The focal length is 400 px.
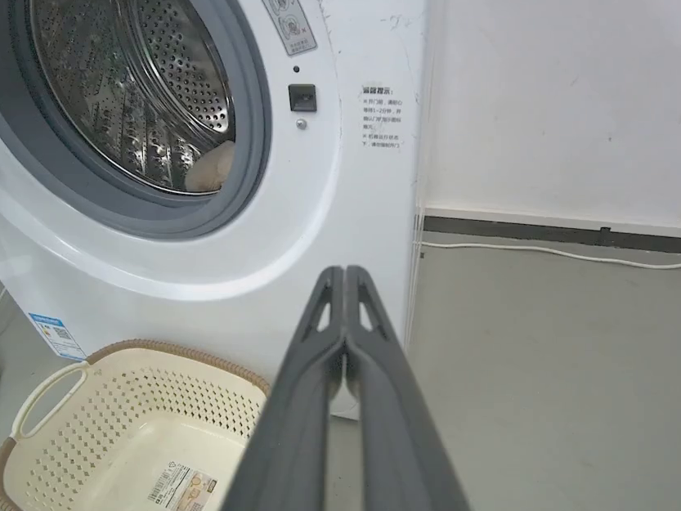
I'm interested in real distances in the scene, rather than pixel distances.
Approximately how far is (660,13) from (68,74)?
888 mm

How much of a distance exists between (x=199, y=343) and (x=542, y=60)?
2.443 ft

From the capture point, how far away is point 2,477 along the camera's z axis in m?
0.41

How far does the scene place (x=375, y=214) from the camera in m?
0.36

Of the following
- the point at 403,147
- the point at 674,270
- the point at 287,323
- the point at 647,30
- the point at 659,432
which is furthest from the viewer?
the point at 674,270

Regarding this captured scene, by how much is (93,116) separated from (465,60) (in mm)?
629

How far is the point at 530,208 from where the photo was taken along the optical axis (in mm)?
889

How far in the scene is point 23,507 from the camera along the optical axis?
395 mm

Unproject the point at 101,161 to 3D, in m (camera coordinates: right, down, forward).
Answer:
(-0.317, -0.125, 0.522)

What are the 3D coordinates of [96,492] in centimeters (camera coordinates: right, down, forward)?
(-34.0, 33.0, 54.0)

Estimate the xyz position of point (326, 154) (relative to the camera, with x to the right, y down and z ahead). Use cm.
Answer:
(-1.3, -8.9, 35.3)

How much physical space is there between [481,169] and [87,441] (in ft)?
2.80

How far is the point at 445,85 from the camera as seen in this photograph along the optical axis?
0.78 metres

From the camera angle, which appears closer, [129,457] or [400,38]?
[400,38]

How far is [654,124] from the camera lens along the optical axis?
728mm

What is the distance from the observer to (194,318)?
1.703 feet

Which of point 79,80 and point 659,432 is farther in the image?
point 659,432

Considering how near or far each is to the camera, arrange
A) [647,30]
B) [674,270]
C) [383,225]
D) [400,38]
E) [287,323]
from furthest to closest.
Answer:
[674,270], [647,30], [287,323], [383,225], [400,38]

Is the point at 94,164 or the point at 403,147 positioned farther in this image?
the point at 94,164

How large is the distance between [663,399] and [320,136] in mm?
667

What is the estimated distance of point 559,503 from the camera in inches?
20.18

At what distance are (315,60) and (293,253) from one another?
0.619 feet

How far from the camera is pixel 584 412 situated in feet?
1.99
